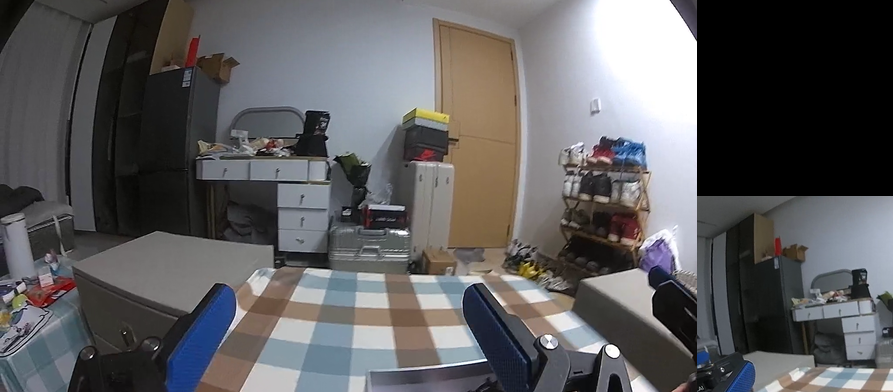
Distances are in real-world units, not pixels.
From the spot at pixel (805, 312) to the spot at pixel (837, 356) it is 2 ft.
Measured from the camera, the spot at pixel (831, 269) is 8 ft away.
The spot at pixel (837, 356) has a depth from the camera of 6 ft.
The 3D distance between the spot at pixel (831, 269) and the spot at pixel (785, 320) comes to 3 ft.
Out of the spot at pixel (805, 312) and the spot at pixel (715, 290), closest to the camera is the spot at pixel (805, 312).
The segment joining the spot at pixel (826, 361) and the spot at pixel (783, 211) has a length of 8 ft.
Looking at the spot at pixel (783, 211) and the spot at pixel (785, 320), the one further back is the spot at pixel (783, 211).
The range from the camera to the spot at pixel (826, 361) is 6 ft.
